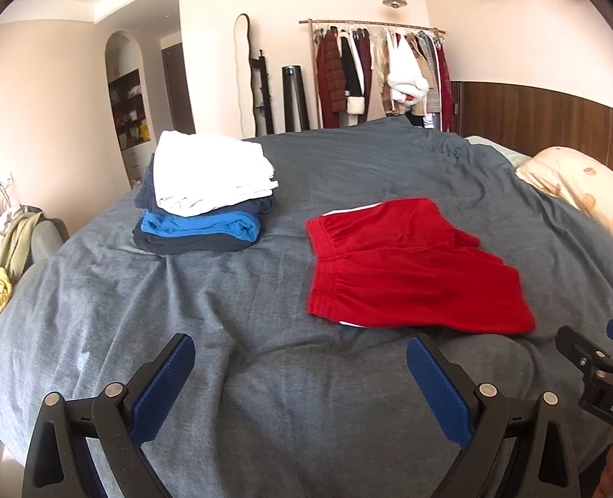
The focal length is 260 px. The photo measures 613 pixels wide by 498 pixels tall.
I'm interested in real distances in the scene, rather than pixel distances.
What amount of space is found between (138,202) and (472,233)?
0.61m

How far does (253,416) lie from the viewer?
0.566 feet

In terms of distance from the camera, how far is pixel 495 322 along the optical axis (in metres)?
0.23

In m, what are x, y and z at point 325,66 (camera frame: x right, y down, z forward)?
(0.127, -1.172, 1.357)

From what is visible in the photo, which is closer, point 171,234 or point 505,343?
point 505,343

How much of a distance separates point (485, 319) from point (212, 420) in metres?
0.29

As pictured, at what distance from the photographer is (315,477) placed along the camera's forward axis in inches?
5.17

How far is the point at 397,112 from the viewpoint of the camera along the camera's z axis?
1.48 meters

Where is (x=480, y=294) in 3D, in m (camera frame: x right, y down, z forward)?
(0.216, 0.053, 0.265)

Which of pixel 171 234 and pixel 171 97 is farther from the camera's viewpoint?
pixel 171 97

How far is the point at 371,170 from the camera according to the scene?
0.74 metres

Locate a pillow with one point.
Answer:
(589, 195)

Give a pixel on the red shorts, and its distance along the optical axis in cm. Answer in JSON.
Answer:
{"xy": [412, 271], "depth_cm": 30.9}

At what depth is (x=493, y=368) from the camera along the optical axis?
0.588 feet

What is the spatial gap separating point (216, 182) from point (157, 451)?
0.37 meters

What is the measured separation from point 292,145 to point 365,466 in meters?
1.21

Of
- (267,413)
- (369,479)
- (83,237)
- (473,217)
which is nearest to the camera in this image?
(369,479)

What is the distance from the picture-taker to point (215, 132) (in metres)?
1.89

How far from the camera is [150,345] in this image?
22.5 centimetres
